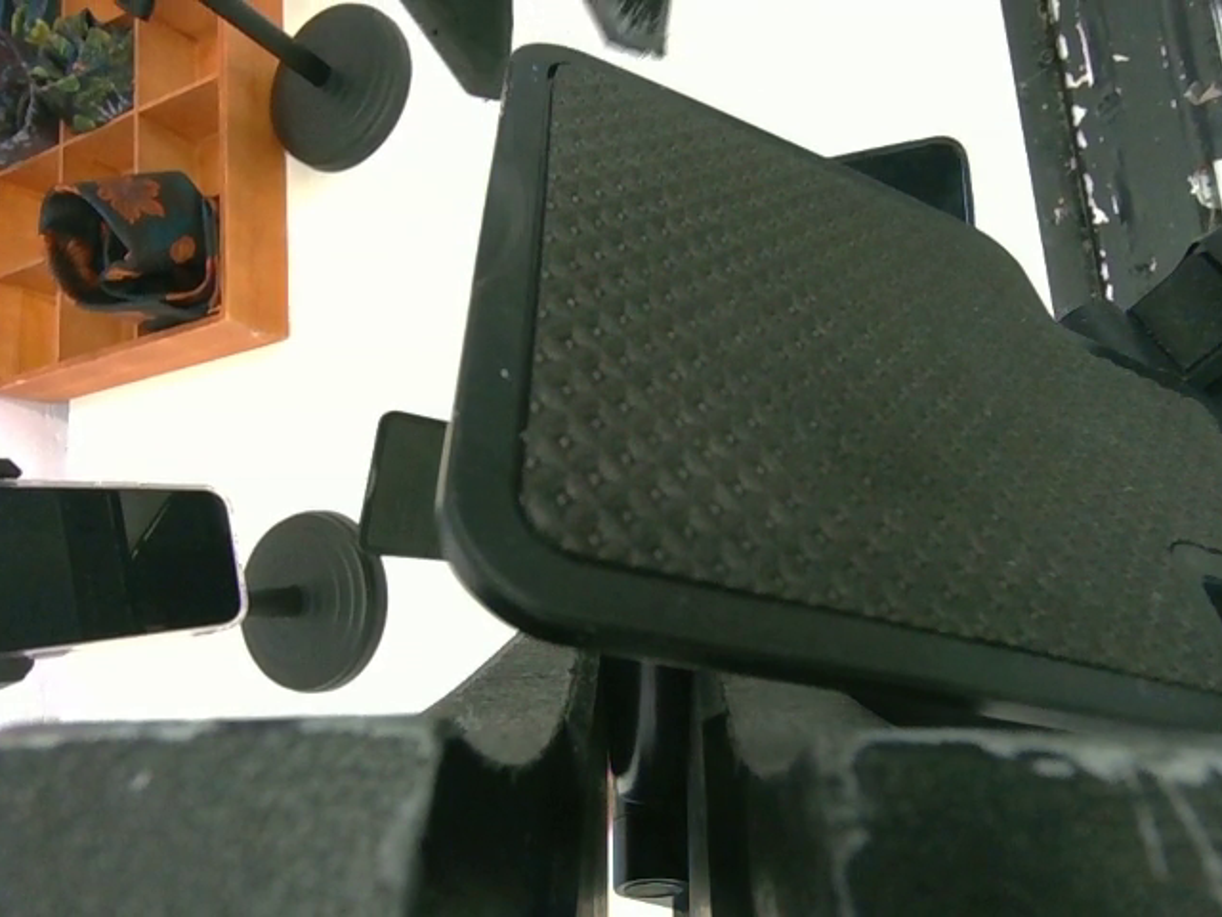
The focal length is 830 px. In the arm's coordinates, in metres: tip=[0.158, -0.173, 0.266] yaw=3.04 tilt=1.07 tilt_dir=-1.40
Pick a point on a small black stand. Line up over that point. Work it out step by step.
Small black stand: at (316, 583)
Where the gripper would land: (906, 561)
Error right in the picture ≈ -0.347 m
Error up in the picture ≈ -0.010 m
Picture right, in the arm's axes = (cos(yaw), sin(yaw)) = (cos(3.04), sin(3.04)) = (-0.995, 0.101)
Picture up, in the arm's axes = (-sin(yaw), cos(yaw)) = (-0.101, -0.995)
Move = error right × picture right + error up × picture up = -0.347 × (-0.995, 0.101) + (-0.010) × (-0.101, -0.995) = (0.346, -0.025) m
Goal = tip + move = (0.158, -0.173) + (0.346, -0.025) = (0.504, -0.198) m
Distance to move = √(0.346² + (-0.025)²) = 0.347 m
Lined up already (within 0.02 m)? 0.347 ≥ 0.02, so no
